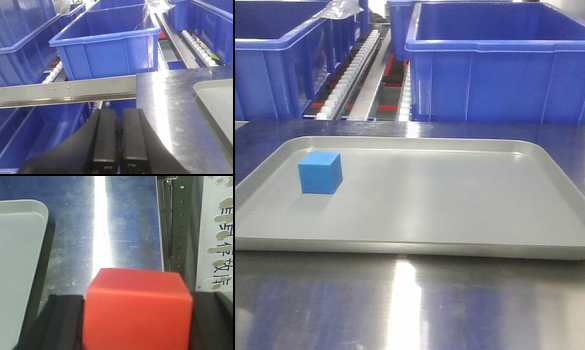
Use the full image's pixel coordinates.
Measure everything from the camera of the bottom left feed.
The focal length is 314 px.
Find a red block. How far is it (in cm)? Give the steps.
Location: (138, 332)
Edges: (83, 328), (190, 334)
Span in the image = √((190 - 83)² + (334 - 328)²) = 107 px
True span ≈ 3.2 cm
Distance from the camera = focal length · true span / span in the image = 314 · 3.2 / 107 = 9.4 cm
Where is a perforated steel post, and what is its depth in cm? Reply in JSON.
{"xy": [186, 183], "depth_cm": 75.7}
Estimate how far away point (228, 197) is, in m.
0.853
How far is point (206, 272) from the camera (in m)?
1.098
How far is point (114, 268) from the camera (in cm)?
12.0
